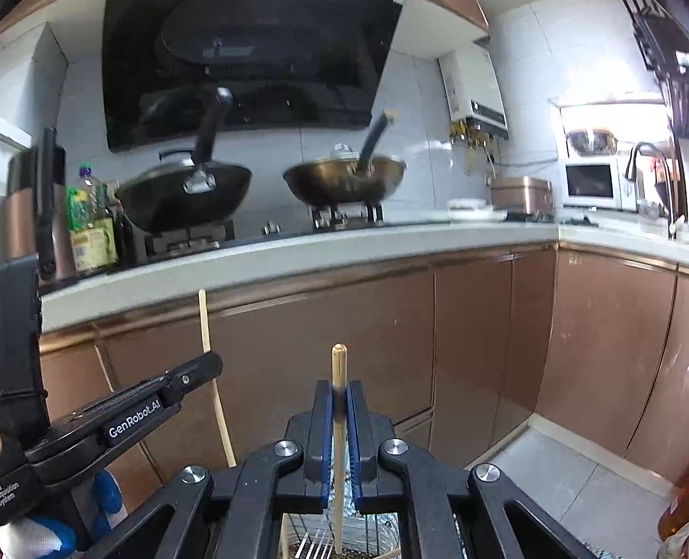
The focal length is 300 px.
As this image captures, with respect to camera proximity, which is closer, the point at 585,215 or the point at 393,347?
the point at 393,347

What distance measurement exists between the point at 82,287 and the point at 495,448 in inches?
47.32

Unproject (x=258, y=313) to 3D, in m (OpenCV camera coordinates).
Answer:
(-0.120, 0.046, 0.403)

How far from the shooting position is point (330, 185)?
2.264 ft

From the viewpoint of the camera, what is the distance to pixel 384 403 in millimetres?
537

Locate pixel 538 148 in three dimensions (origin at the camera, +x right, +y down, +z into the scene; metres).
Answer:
(1.017, -0.726, 1.223)

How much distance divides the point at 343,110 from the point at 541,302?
36.41 inches

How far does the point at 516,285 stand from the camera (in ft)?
2.30

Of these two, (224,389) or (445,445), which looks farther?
(445,445)

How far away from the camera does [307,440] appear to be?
8.1cm

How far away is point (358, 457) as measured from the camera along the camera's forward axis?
0.07 metres

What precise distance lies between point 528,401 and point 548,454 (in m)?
0.24

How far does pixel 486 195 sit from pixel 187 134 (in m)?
1.42

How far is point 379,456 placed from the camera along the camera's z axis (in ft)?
0.24

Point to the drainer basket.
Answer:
(386,553)

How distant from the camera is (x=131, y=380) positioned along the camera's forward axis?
32.3 cm

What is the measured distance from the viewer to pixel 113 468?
0.30 m

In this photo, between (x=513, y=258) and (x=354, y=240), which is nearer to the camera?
(x=354, y=240)
